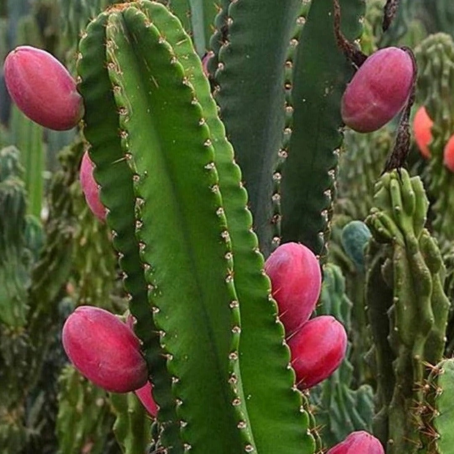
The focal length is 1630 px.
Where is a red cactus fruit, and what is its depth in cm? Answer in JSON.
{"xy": [294, 283], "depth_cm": 108.9}
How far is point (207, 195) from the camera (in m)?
1.047
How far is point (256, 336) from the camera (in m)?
1.064
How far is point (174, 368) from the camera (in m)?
1.059
